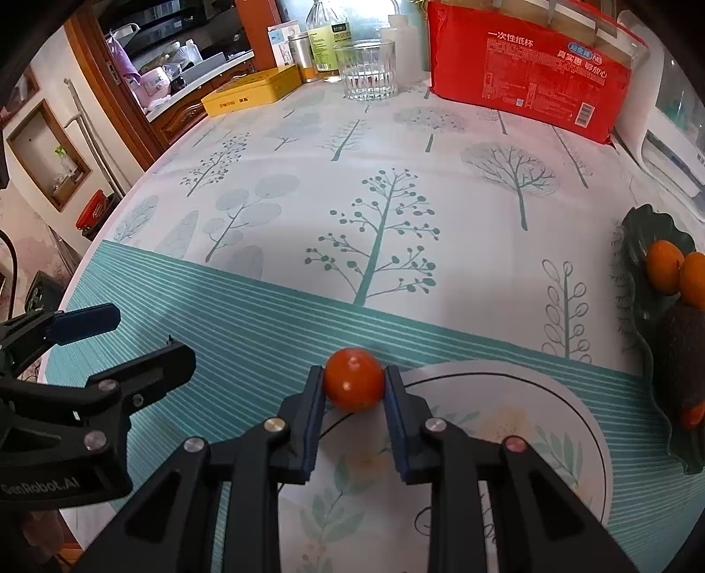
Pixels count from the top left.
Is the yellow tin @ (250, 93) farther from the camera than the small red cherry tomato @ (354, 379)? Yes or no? Yes.
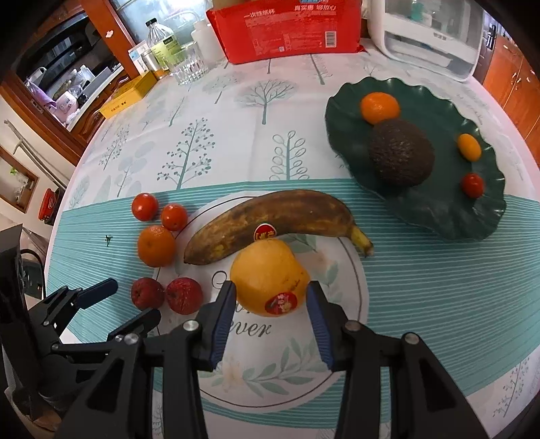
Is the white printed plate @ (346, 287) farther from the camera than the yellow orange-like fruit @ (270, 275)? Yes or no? Yes.
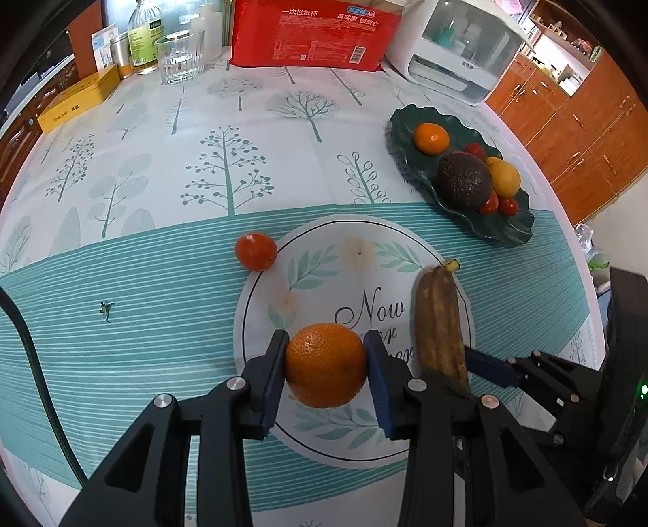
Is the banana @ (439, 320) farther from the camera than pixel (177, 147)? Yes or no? No.
